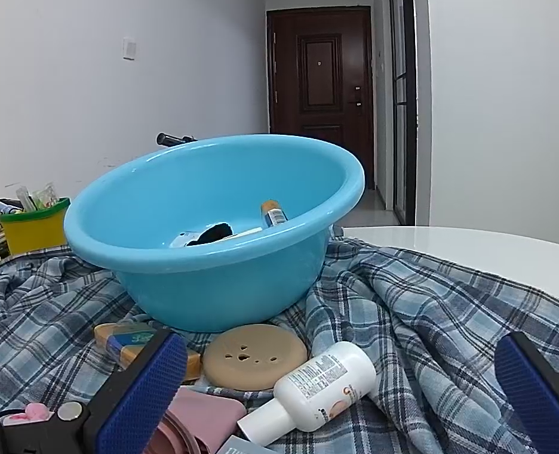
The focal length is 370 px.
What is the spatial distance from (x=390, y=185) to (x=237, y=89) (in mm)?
1650

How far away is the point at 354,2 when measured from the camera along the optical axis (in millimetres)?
3550

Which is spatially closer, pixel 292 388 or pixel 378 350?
pixel 292 388

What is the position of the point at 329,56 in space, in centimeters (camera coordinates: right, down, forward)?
(52.1, -194.5, 383.8)

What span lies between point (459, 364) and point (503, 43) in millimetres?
1629

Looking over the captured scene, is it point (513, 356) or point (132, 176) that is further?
point (132, 176)

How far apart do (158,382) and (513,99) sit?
1.74m

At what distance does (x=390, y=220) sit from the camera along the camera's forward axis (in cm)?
305.6

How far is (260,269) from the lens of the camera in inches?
10.88

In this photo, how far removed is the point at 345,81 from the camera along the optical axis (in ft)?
12.78

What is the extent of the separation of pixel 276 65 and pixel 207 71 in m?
1.99

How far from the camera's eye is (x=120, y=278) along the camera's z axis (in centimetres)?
29.3

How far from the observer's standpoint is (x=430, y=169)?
1.51m

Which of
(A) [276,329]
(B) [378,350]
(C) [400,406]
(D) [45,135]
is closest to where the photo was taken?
(C) [400,406]

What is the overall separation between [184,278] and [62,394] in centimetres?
14.5

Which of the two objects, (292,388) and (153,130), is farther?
(153,130)

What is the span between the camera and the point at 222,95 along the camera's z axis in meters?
2.55

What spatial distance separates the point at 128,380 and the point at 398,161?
314.8 cm

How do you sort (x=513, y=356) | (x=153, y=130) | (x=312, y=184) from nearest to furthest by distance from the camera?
(x=513, y=356) → (x=312, y=184) → (x=153, y=130)

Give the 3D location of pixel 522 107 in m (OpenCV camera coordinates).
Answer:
(1.070, -0.550, 1.324)

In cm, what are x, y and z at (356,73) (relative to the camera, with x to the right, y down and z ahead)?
(83.2, -175.3, 384.2)

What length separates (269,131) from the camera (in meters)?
4.21

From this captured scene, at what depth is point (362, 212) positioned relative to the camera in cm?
334.5
